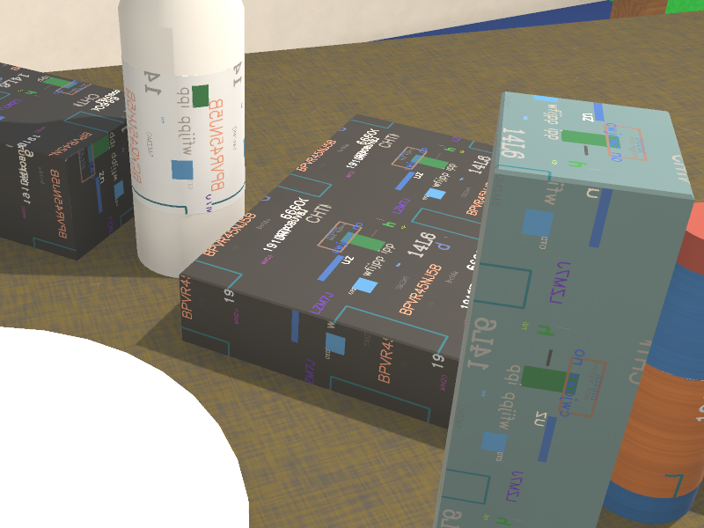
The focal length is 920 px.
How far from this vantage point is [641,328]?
21.6 cm

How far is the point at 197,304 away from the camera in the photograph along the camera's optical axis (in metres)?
0.431

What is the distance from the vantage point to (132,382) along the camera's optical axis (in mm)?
400

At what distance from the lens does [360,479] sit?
0.379 m

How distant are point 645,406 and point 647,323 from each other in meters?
0.138

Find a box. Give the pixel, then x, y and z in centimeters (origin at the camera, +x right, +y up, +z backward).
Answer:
(353, 269), at (0.1, -0.3, -43.7)

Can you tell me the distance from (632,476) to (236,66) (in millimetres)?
260

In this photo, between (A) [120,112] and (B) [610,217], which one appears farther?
(A) [120,112]

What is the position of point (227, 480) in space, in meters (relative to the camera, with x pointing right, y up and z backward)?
(-0.048, -0.084, -0.354)

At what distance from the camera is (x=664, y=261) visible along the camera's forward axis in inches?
8.08

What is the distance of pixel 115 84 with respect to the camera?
0.708 meters

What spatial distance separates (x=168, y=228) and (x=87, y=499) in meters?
0.163

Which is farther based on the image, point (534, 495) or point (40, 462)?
point (40, 462)

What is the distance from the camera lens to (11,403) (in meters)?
0.393

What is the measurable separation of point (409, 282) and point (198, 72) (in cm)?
14.0

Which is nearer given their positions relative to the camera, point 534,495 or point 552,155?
point 552,155

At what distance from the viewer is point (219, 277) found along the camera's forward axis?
424 mm

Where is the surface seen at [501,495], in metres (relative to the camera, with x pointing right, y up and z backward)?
(0.041, -0.064, -0.252)
